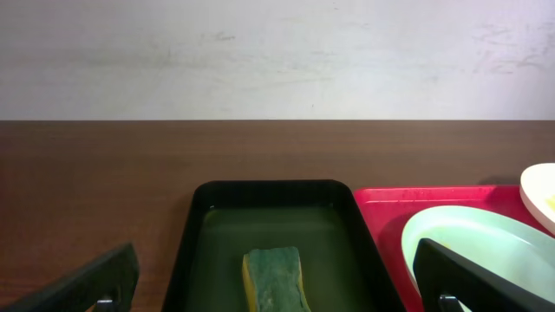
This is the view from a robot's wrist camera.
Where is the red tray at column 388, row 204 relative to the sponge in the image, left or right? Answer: right
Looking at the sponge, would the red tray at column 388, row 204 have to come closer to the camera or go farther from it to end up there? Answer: closer
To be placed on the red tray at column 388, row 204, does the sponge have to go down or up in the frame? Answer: up
